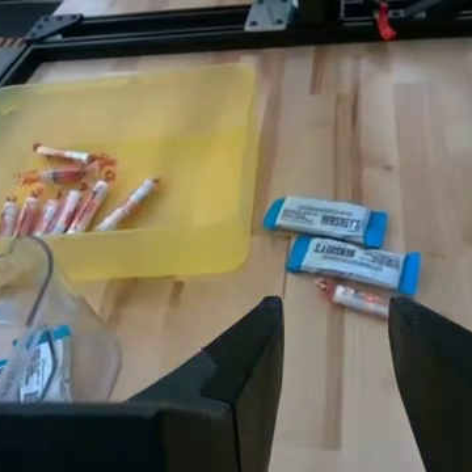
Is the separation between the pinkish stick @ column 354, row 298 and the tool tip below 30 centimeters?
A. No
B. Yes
B.
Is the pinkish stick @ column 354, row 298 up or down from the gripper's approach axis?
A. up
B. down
B.
